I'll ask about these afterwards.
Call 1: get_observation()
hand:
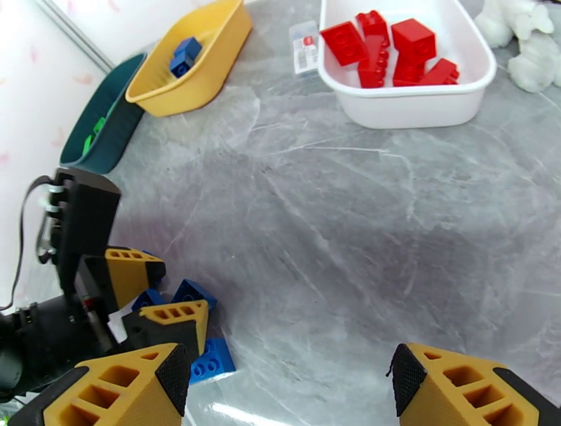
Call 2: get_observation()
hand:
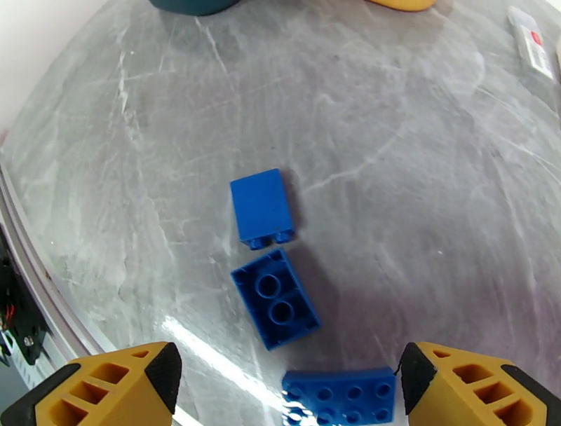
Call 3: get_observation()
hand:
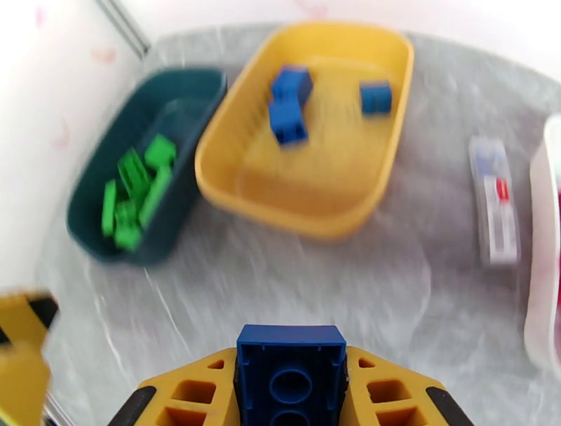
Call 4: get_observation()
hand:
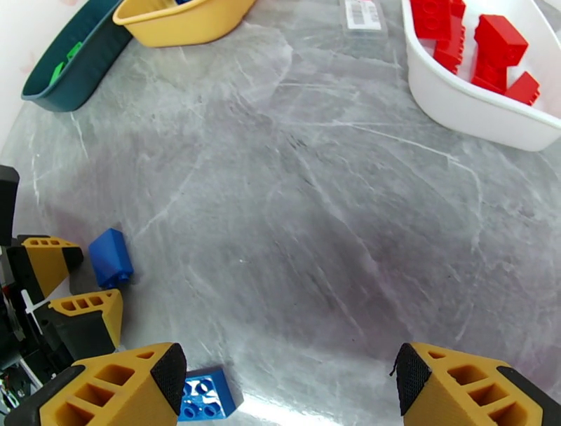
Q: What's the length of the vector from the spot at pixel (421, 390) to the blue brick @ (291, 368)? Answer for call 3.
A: Just about 37mm.
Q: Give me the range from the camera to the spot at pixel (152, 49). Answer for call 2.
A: The camera is 249mm from the spot at pixel (152, 49).
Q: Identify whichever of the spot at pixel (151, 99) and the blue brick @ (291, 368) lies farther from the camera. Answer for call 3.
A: The spot at pixel (151, 99) is the more distant one.
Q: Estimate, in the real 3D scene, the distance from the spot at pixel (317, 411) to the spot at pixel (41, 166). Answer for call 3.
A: Just about 603mm.
